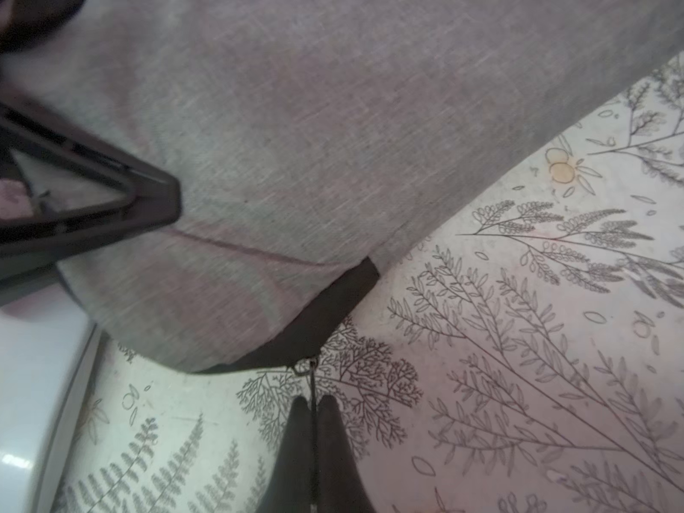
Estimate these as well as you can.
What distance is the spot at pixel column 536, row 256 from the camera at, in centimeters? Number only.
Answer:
13.8
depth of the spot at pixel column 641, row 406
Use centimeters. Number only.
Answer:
12.3
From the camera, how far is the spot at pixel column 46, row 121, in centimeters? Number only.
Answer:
7.2
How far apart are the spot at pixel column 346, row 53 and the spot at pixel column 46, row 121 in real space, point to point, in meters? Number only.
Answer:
0.096
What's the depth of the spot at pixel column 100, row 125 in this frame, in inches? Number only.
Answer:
3.2
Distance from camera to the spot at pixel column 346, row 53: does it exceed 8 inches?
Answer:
no
